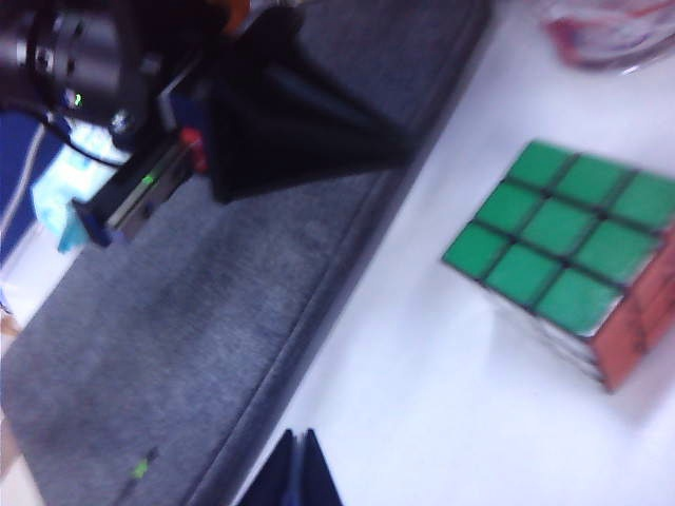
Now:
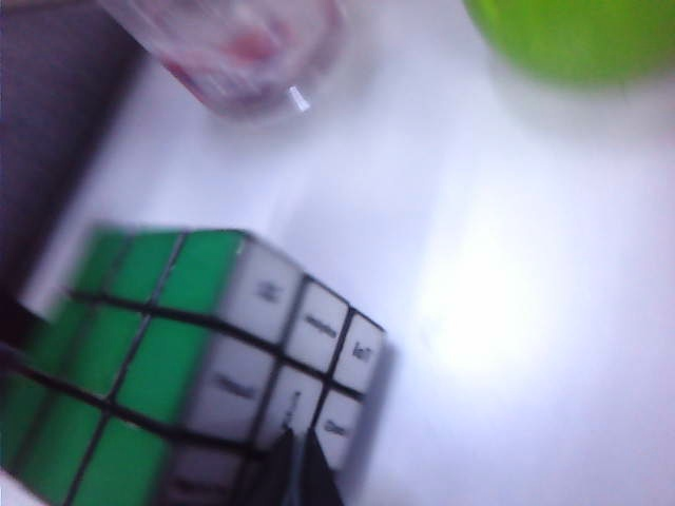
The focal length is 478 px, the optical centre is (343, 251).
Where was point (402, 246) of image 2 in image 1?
out of view
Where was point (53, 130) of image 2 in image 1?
[419, 90]
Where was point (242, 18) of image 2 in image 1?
out of view
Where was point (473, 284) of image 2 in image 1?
out of view
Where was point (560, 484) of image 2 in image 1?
out of view
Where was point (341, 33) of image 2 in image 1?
out of view
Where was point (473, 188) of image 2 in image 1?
out of view
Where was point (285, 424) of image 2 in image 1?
on the gripper
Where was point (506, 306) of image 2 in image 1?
out of view
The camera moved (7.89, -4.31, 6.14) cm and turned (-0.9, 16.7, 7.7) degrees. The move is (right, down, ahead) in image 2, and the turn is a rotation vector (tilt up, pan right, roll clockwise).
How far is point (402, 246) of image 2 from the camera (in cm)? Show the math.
Same point in image 1: out of view, so can't triangulate
Depth by eye ≈ 14.7 cm
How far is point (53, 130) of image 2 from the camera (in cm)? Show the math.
Same point in image 1: (419, 90)
Lens distortion: small
With the camera's turn undone = (419, 90) rotated by (0.9, -16.7, -7.7) degrees = (256, 82)
Parallax in x = 256 - 53 = 203 px
Pixels from centre = 256 - 343 = -87 px
Depth = (focal length × move right - pixels from centre × move ahead) / parallax = (478 × 7.89 - (-87) × 6.14) / 203 = (3771.42 - (-534.18)) / 203 = 4305.6 / 203 = 21.2 cm
